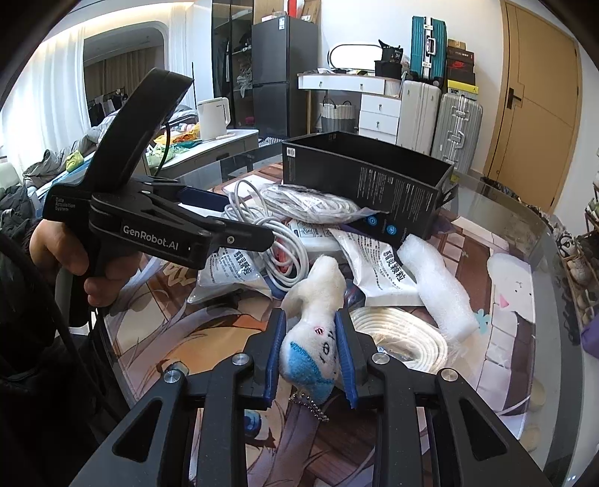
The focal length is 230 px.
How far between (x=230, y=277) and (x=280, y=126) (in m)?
2.388

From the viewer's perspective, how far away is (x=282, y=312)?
0.370ft

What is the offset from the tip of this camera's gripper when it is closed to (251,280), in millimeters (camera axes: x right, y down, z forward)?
(-45, -21, 37)

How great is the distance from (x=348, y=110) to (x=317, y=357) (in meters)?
2.193

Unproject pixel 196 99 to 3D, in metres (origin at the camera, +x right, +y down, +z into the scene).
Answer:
(-1.662, -2.324, 2.422)

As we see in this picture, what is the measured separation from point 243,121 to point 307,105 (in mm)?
897

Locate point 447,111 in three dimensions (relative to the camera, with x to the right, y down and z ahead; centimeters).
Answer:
(101.2, -110.2, 121.4)

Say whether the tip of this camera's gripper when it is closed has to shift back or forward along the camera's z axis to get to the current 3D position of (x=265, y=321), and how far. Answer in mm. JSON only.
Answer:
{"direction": "forward", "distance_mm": 25}

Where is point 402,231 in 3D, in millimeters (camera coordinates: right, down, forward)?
(87, -26, 205)

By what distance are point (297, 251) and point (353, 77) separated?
200.5 cm

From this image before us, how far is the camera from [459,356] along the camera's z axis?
13.0 centimetres

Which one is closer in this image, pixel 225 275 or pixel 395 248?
pixel 225 275

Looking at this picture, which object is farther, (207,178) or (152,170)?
(152,170)

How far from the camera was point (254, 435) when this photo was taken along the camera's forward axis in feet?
0.315

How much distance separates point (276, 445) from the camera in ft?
0.305

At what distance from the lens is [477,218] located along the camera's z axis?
30.2 cm

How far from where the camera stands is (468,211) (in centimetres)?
32.2

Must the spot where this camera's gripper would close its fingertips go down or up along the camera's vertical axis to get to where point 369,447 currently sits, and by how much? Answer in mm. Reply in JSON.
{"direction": "down", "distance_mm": 67}

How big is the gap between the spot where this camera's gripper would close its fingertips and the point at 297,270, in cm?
5.3

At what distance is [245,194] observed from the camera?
0.957 feet

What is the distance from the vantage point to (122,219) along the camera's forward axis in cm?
8.9

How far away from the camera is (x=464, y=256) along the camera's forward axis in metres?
0.212

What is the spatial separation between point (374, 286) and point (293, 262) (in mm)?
60

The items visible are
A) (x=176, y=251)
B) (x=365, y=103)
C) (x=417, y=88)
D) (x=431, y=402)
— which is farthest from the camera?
(x=365, y=103)

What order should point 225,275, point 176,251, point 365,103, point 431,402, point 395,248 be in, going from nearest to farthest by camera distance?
point 431,402, point 176,251, point 225,275, point 395,248, point 365,103

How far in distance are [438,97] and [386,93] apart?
423 millimetres

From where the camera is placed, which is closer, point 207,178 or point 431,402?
point 431,402
